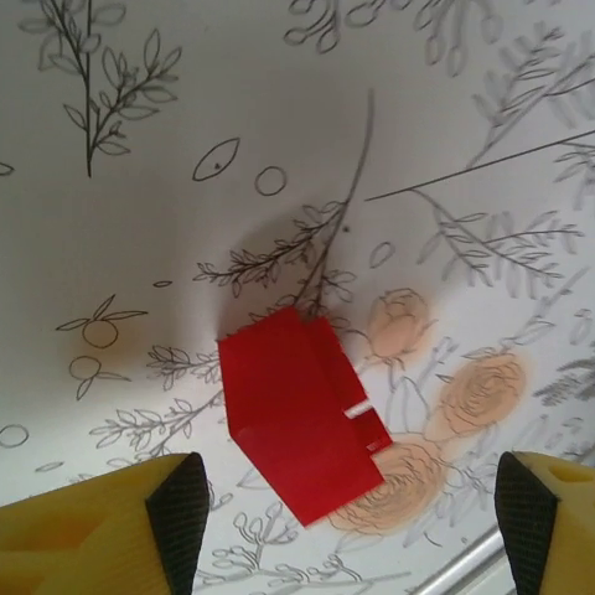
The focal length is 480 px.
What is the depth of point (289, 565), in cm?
14.9
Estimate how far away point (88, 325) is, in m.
0.099
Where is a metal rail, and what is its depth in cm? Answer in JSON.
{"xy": [464, 574], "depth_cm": 17.9}
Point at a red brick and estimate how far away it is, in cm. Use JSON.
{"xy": [300, 422], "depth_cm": 8.6}
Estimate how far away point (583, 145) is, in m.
0.114
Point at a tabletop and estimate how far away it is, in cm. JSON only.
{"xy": [129, 248], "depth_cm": 9.5}
